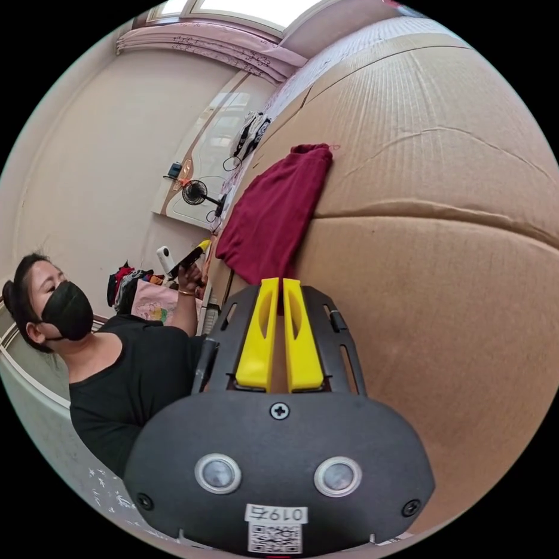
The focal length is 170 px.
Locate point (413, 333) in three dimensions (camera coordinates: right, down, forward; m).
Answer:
(0.127, 0.051, 0.124)

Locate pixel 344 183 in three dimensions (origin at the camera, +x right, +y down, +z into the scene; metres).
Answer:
(0.110, -0.162, 0.243)

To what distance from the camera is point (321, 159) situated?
0.904ft

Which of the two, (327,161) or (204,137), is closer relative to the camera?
(327,161)

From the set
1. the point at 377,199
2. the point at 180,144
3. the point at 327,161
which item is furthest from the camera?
the point at 180,144

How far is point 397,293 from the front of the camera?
14.8cm

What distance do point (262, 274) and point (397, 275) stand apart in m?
0.240

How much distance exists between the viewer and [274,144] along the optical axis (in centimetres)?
72.7

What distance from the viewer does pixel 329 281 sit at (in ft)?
0.759

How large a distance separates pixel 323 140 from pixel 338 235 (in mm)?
311

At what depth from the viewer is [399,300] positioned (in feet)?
0.472

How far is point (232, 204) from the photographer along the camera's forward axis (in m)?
1.134

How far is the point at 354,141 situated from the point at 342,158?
4.4cm

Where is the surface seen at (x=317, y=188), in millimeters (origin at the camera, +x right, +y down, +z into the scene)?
(72, -171, 283)

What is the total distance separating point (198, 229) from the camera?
6.483 feet

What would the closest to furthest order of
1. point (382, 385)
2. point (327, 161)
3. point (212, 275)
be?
1. point (382, 385)
2. point (327, 161)
3. point (212, 275)

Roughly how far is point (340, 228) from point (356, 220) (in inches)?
1.15

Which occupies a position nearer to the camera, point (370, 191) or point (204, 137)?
point (370, 191)

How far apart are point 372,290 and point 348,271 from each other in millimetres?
45

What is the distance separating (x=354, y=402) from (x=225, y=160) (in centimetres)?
238.0

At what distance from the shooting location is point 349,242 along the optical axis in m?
0.215

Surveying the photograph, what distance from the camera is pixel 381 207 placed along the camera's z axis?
18.0 cm

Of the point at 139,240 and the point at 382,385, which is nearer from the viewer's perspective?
the point at 382,385
